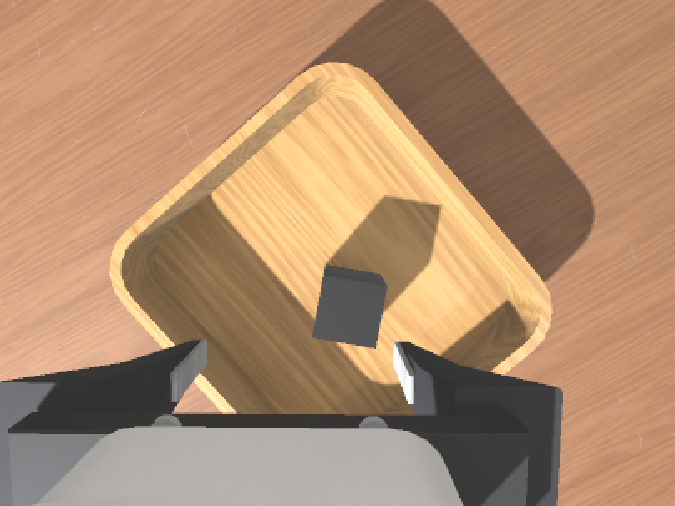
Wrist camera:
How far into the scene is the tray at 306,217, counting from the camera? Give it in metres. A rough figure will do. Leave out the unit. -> 0.26
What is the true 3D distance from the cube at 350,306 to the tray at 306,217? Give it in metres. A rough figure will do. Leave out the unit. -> 0.07
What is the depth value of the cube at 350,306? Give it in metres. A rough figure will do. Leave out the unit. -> 0.22
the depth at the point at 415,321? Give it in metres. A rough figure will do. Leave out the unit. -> 0.26
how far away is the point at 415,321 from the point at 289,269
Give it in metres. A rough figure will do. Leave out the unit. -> 0.09
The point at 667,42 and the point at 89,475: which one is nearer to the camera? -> point at 89,475
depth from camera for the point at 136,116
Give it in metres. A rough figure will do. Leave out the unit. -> 0.25
